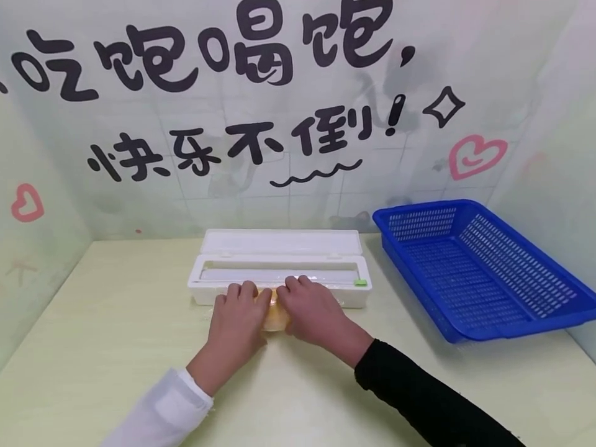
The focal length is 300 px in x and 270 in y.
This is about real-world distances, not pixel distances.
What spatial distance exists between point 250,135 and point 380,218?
34.4 cm

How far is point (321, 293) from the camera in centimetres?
46.0

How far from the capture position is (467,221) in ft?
2.39

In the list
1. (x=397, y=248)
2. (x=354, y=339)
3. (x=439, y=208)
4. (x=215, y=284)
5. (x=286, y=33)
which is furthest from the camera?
(x=439, y=208)

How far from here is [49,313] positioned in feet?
1.86

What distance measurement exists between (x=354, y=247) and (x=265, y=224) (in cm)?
23.4

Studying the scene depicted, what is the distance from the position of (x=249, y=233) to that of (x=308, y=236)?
128 mm

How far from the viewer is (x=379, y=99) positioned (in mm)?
550

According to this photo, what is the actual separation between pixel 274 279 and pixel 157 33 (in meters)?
0.49

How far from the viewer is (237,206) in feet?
2.26

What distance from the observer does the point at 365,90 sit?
0.54 metres

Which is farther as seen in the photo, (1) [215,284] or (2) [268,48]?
(1) [215,284]

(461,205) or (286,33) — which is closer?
(286,33)

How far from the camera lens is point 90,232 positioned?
706 millimetres

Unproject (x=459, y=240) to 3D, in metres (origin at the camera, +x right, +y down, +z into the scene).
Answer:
(0.392, 0.046, 0.747)

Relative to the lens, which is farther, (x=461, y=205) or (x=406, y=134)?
(x=461, y=205)

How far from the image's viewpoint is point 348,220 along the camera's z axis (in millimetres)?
761

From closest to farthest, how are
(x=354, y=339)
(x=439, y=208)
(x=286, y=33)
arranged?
(x=354, y=339)
(x=286, y=33)
(x=439, y=208)

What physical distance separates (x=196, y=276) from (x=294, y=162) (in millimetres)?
322

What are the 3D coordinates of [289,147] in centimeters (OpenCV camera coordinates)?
(-1.7, -16.8, 59.3)

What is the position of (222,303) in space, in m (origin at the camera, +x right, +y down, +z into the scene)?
(-0.118, 0.138, 0.457)

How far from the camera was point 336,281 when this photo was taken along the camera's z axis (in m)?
0.57

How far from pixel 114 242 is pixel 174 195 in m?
0.25
